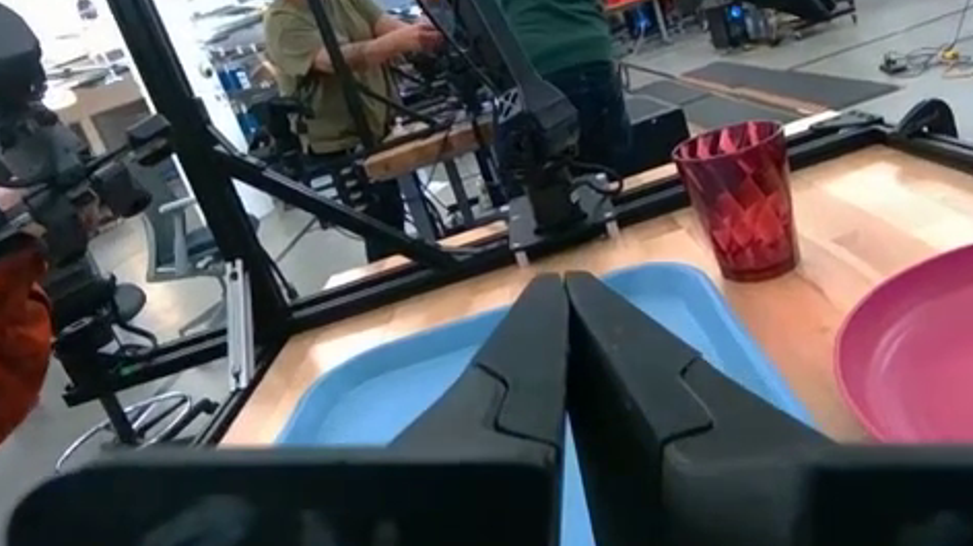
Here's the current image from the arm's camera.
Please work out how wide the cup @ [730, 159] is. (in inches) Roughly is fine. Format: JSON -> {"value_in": 3}
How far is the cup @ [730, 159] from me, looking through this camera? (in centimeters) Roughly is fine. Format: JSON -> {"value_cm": 51}
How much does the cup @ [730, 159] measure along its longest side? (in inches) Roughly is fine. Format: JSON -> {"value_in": 5}
